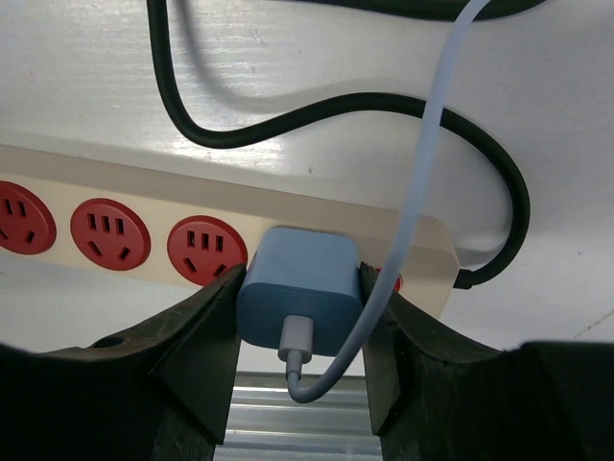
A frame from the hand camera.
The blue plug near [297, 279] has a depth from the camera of 12.7 centimetres.
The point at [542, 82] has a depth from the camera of 15.2 centimetres.
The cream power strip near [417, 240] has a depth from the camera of 16.5 centimetres.
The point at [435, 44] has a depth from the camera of 14.9 centimetres.
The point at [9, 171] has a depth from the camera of 16.3 centimetres.
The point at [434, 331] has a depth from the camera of 8.4 centimetres.
